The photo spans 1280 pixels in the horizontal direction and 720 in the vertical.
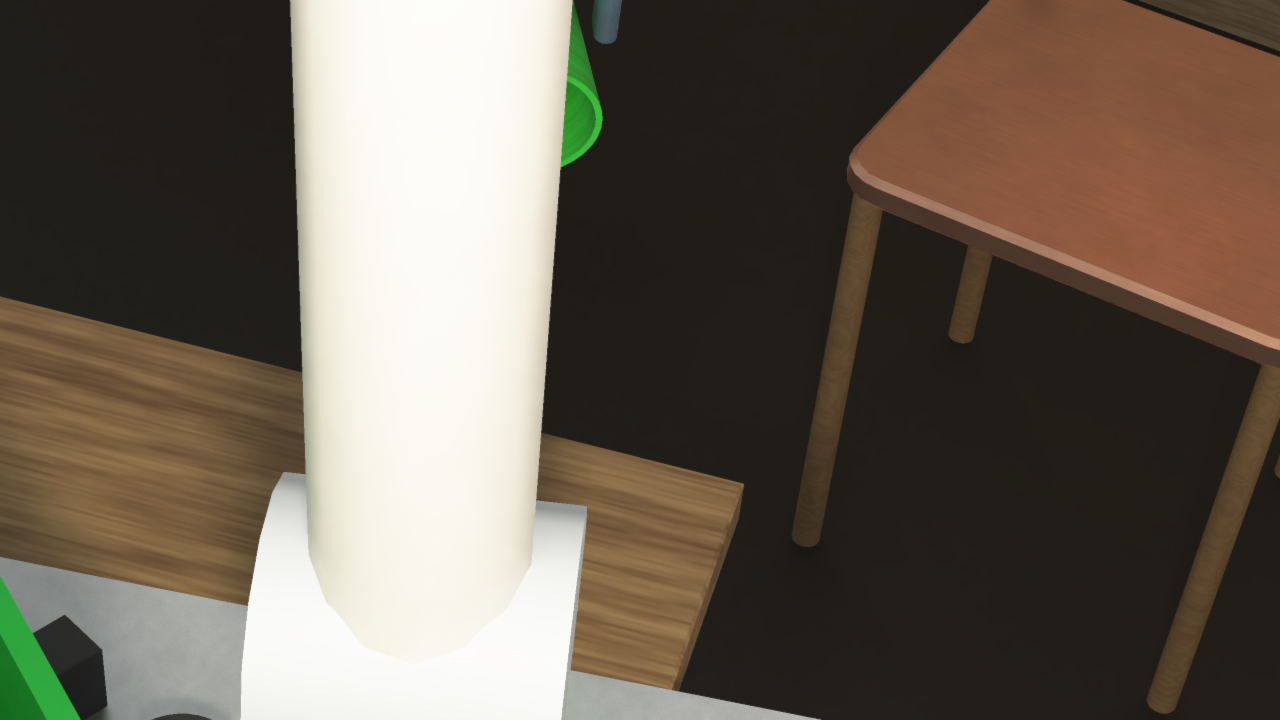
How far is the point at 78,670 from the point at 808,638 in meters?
1.28

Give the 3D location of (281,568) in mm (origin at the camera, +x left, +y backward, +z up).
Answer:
(132, -869, -77)

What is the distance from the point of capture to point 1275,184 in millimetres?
2083

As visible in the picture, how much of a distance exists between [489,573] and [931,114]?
1348mm

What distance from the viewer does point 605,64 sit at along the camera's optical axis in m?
2.95

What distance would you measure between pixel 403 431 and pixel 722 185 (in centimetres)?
202.6

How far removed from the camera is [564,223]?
2.70 m

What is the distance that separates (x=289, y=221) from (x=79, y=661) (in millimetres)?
1650

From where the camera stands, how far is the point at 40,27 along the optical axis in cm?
290.6

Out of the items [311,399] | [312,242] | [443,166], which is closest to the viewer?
[443,166]

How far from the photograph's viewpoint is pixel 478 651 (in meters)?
0.86

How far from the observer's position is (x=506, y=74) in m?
0.68

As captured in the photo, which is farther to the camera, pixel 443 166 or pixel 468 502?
pixel 468 502

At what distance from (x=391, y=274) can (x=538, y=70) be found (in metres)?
0.09

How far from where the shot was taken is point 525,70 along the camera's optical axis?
26.87 inches

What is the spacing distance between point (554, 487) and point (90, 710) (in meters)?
0.27

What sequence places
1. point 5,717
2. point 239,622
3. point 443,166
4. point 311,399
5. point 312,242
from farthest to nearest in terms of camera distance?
point 239,622
point 5,717
point 311,399
point 312,242
point 443,166

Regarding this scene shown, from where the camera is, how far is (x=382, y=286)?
73.1 cm

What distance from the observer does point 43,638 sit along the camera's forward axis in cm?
105.1

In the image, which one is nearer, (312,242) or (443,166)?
(443,166)

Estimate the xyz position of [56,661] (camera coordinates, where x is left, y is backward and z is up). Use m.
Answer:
(0.258, -1.042, -0.133)

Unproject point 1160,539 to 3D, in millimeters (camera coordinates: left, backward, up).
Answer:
(-528, -2394, -182)

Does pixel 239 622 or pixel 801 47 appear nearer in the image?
pixel 239 622
